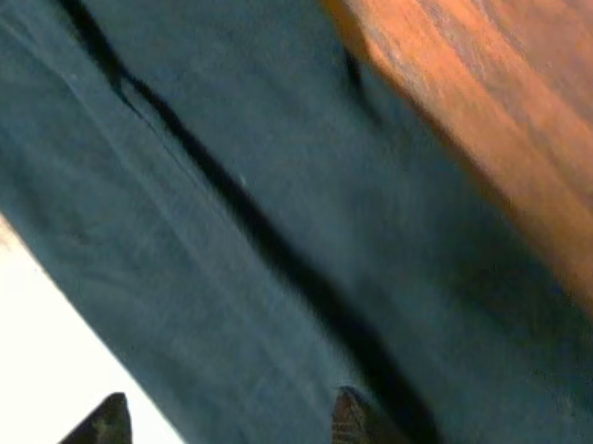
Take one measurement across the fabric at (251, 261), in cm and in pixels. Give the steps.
Physical span ≈ 13.8 cm
Endpoints: (129, 368), (417, 118)
Apparent span = √((417 − 129)² + (368 − 118)²) = 381 px
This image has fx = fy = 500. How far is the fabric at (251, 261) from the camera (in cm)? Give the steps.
Depth = focal length × physical span ÷ apparent span = 500 × 13.8 ÷ 381 = 18.1 cm
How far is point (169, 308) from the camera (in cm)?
18.8
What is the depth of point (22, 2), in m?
0.195
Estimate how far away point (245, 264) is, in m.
0.178
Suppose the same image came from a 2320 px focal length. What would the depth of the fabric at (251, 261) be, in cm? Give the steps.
Depth = focal length × physical span ÷ apparent span = 2320 × 13.8 ÷ 381 = 84.0 cm
